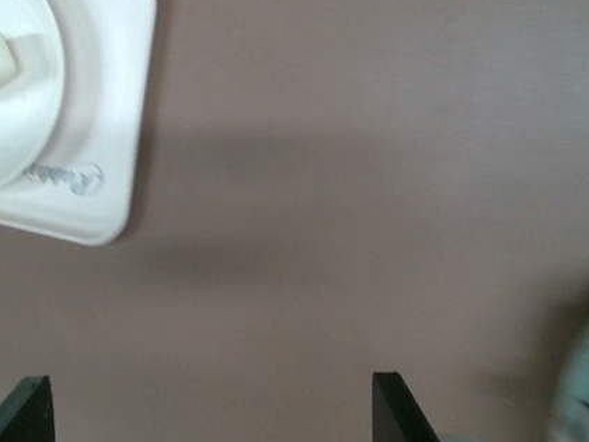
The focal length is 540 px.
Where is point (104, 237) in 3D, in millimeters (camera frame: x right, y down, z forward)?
(-151, 13, 423)

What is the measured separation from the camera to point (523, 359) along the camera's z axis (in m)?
0.400

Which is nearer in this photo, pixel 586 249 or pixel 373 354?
pixel 586 249

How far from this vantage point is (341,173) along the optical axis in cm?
39.4

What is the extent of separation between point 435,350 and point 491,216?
0.343 ft

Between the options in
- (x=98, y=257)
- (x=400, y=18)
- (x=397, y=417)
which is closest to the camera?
(x=397, y=417)

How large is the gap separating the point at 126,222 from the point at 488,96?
0.283 metres

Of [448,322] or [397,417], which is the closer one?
[397,417]

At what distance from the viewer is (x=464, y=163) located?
0.381 meters

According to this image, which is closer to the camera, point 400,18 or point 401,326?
point 400,18

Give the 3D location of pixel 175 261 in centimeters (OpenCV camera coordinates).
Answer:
(-9.4, 3.2, 42.6)

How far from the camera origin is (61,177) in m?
0.423

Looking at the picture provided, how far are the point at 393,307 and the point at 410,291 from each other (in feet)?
0.058

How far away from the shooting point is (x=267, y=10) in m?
0.380

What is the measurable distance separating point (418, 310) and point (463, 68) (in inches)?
6.81

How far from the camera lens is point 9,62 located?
15.27 inches

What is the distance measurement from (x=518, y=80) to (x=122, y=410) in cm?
39.8

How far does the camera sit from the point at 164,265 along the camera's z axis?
42.8 cm

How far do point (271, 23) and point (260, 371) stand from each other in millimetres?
264

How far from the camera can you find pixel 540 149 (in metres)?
0.372

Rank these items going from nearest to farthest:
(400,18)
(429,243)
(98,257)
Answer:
(400,18), (429,243), (98,257)

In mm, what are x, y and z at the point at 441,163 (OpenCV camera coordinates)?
(101, -40, 383)

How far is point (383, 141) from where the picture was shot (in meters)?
0.386
